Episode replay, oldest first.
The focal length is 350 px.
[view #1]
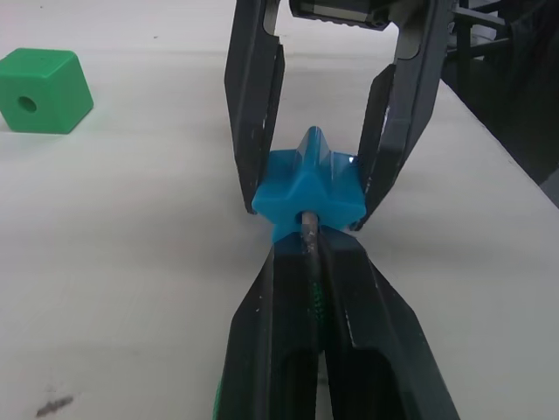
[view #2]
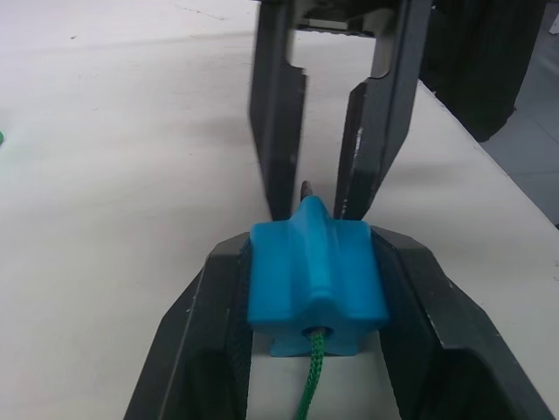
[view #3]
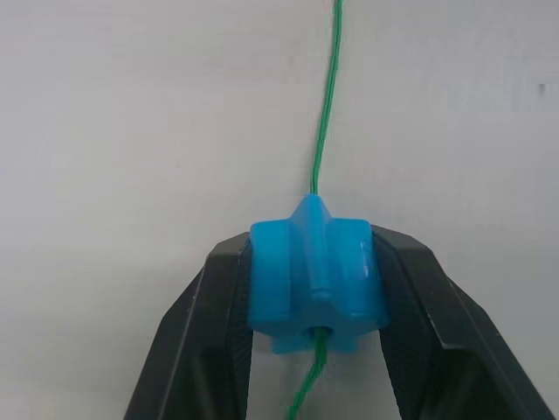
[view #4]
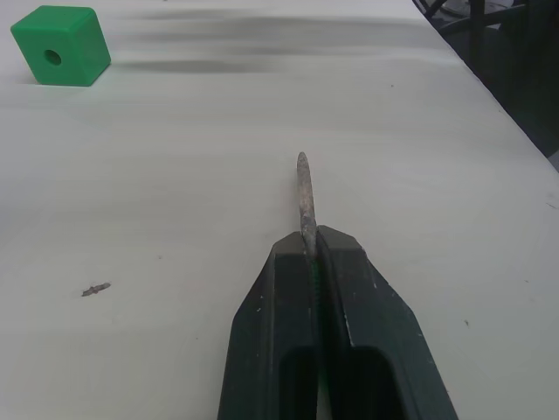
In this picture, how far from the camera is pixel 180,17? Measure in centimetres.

approximately 25.0 centimetres

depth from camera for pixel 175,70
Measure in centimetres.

approximately 19.2 centimetres

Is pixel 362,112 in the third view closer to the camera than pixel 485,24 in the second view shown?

yep

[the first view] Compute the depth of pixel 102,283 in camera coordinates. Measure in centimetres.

approximately 10.1 centimetres

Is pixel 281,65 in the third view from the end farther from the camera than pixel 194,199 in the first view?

nope

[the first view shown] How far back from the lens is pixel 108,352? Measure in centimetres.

approximately 8.7 centimetres

